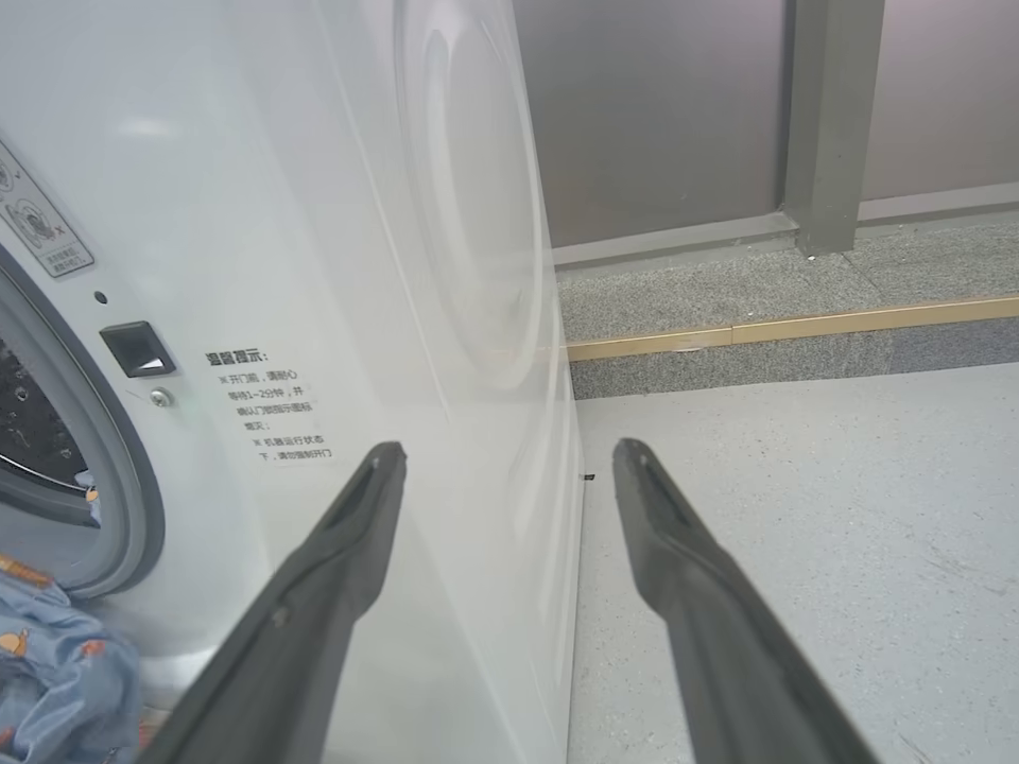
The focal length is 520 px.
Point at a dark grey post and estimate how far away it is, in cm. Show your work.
Location: (827, 118)
Edge pixels: (787, 127), (868, 129)
Span in pixels = sqrt((868 - 787)^2 + (129 - 127)^2) = 81 px
Actual span ≈ 12.6 cm
Distance = focal length * actual span / span in pixels = 520 * 12.6 / 81 = 80.9 cm
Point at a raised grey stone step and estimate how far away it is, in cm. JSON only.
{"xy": [736, 280], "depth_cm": 95.3}
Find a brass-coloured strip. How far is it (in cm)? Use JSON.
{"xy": [896, 315], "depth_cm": 78.6}
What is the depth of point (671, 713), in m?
0.486
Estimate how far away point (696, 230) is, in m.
1.024
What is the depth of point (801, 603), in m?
0.551
